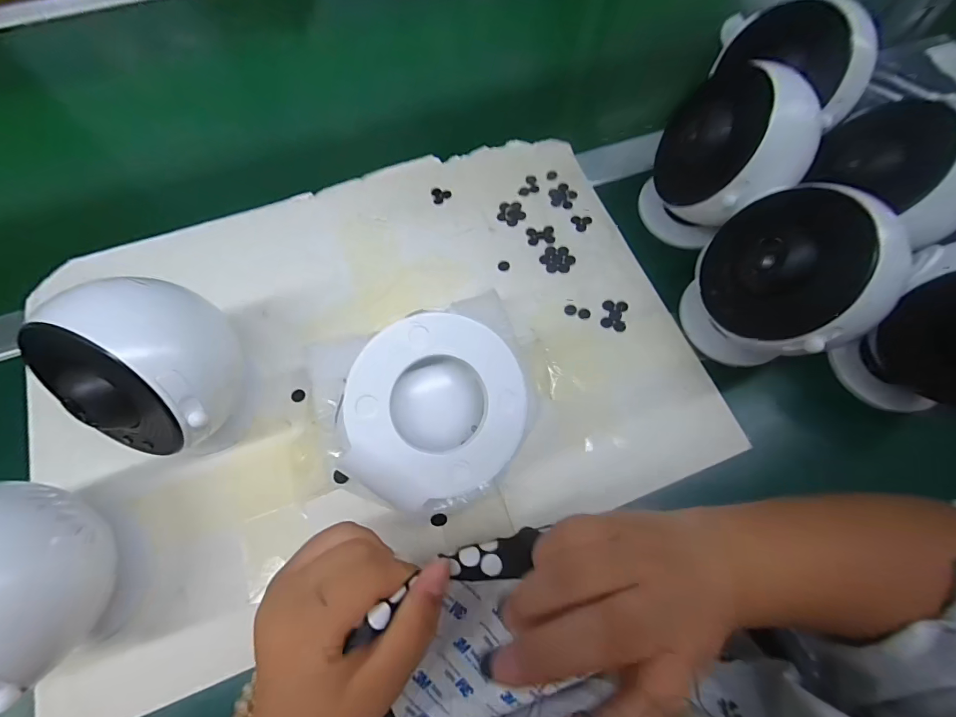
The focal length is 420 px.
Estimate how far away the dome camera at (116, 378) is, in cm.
23.9
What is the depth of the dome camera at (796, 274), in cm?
28.3
